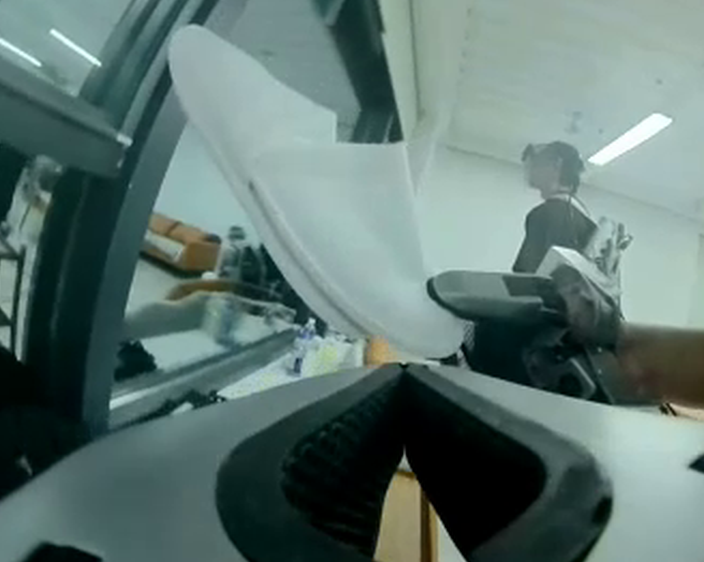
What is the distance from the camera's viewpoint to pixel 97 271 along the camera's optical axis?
20.85 inches

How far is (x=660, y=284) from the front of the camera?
10.623ft

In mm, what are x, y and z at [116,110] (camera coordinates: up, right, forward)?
(278, -427, 464)

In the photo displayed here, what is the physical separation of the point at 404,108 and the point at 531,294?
246.8 cm

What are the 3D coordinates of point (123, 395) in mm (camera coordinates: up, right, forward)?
(-345, -647, 846)

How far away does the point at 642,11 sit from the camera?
1045 mm

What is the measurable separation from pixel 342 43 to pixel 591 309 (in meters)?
1.819

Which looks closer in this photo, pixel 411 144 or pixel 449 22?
pixel 449 22

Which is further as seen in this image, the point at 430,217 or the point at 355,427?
the point at 430,217

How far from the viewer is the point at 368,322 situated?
0.176 metres

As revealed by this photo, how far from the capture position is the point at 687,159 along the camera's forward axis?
2147 mm

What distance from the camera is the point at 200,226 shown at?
13.595ft

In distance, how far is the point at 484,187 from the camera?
3.654 metres

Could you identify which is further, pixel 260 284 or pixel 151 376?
pixel 260 284

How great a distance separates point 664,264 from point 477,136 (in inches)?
123.94

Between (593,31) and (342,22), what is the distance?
1725 millimetres

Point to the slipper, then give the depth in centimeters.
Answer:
[327, 202], 18.4 centimeters

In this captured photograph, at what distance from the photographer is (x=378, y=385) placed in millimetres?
103
